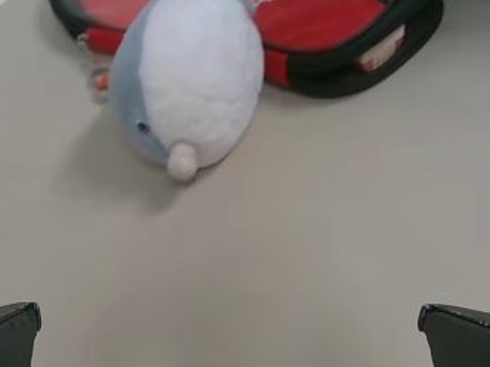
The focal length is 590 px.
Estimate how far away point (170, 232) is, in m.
0.257
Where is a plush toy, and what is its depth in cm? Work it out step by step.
Position in the image: (188, 72)
Edge pixels: (138, 15), (252, 117)
Apparent size = √((252 - 138)² + (117 - 15)²) = 153 px
Real size ≈ 6.7 cm
Distance from the camera = focal length × real size / apparent size = 590 × 6.7 / 153 = 25.8 cm
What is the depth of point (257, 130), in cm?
28.4
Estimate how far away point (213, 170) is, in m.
0.274
